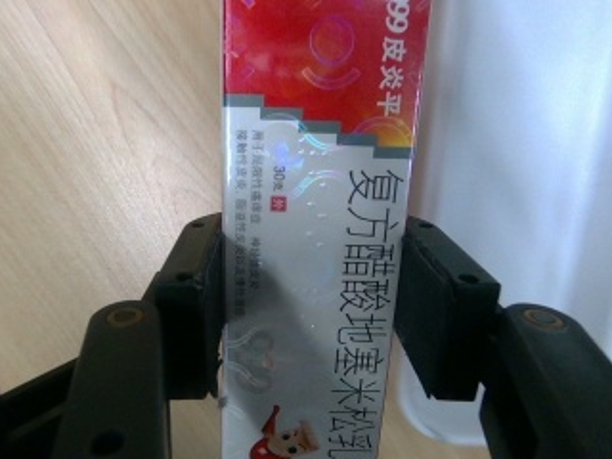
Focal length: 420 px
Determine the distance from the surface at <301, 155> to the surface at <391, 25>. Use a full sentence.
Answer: The surface at <301, 155> and the surface at <391, 25> are 0.030 m apart.
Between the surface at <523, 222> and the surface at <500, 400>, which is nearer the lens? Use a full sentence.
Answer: Checking the surface at <500, 400> against the surface at <523, 222>, the one with less depth is the surface at <500, 400>.
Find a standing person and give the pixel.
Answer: There isn't a standing person in this view.
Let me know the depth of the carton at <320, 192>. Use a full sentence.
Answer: The carton at <320, 192> lies at roughly 0.089 m from the camera.
